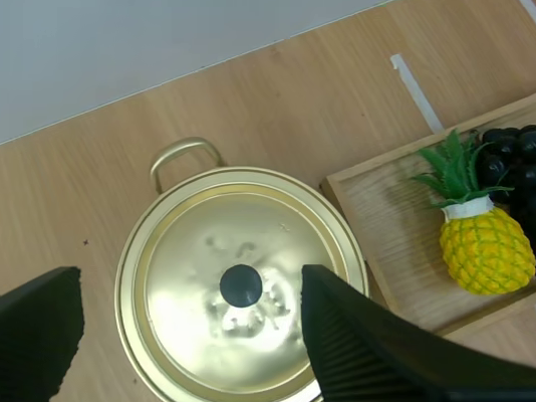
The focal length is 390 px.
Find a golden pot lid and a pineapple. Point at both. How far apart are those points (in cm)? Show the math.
Golden pot lid: pixel (209, 289), depth: about 26.6 cm
Pineapple: pixel (488, 254), depth: about 28.4 cm
Gap in the image plane: about 20.5 cm
Depth gap = 28.4 - 26.6 = 1.8 cm
Straight-line distance = sqrt(gap in the image plane^2 + depth gap^2) = sqrt(20.5^2 + 1.8^2) = 20.6 cm
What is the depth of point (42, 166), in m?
0.359
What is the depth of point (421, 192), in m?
0.352
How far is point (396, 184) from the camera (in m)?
0.353
